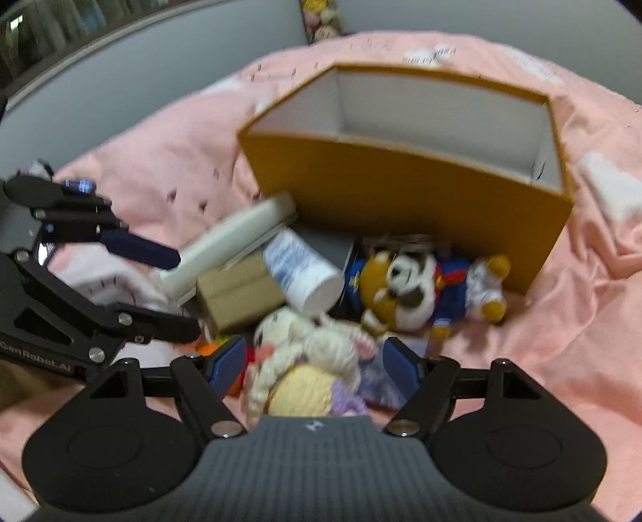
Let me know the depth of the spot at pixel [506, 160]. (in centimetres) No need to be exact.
About 33 cm.
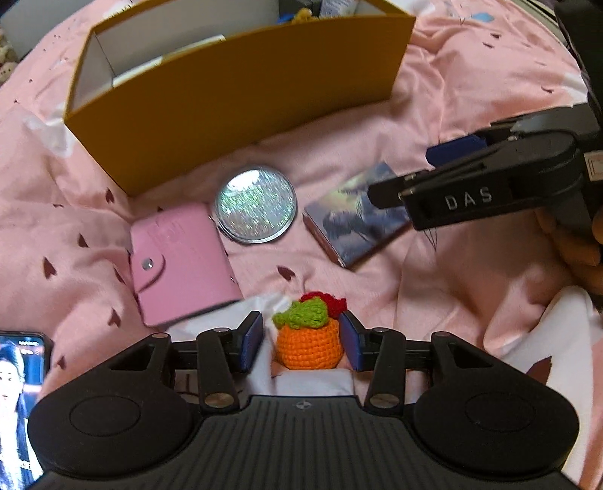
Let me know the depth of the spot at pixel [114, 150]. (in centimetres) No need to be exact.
About 17 cm.
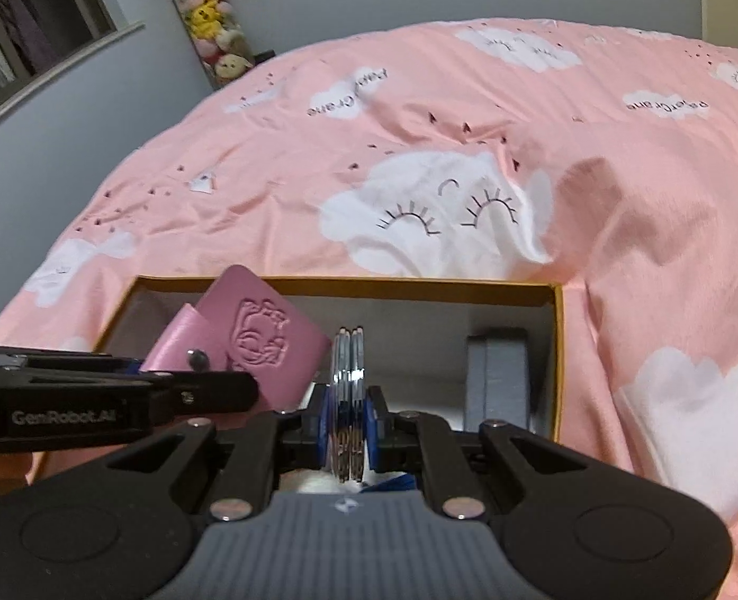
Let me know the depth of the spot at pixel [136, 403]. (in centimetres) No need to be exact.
About 11 cm.
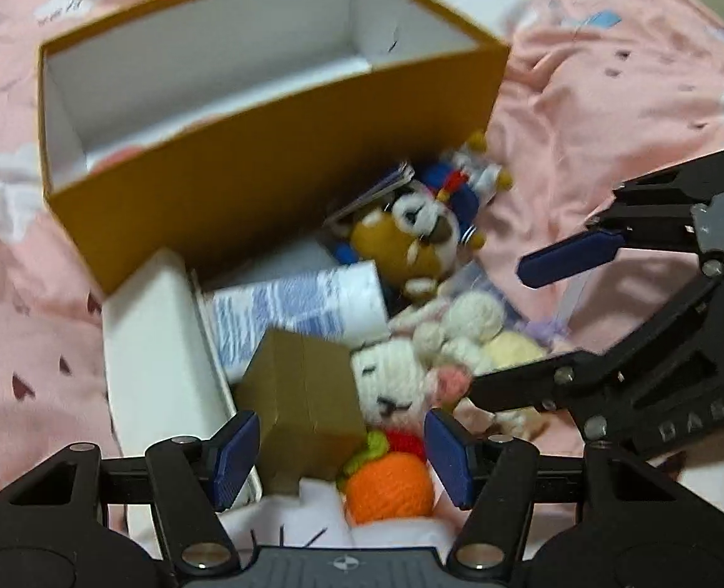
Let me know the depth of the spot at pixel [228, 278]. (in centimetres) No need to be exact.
About 28 cm.
